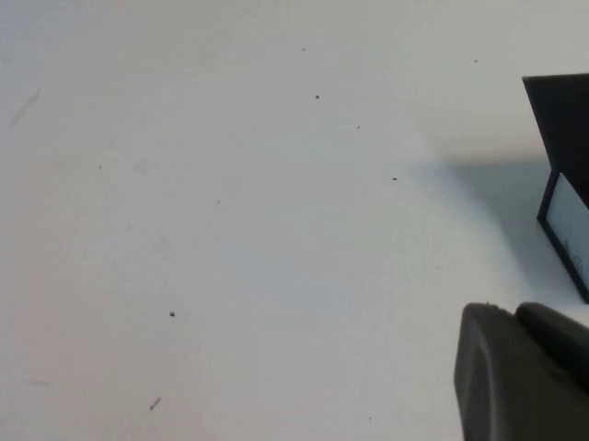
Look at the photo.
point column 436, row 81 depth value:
0.436 meters
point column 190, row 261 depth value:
0.322 meters
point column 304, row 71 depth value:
0.463 meters
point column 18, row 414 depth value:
0.261 meters
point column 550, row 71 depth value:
0.432 meters
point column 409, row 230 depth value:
0.323 meters
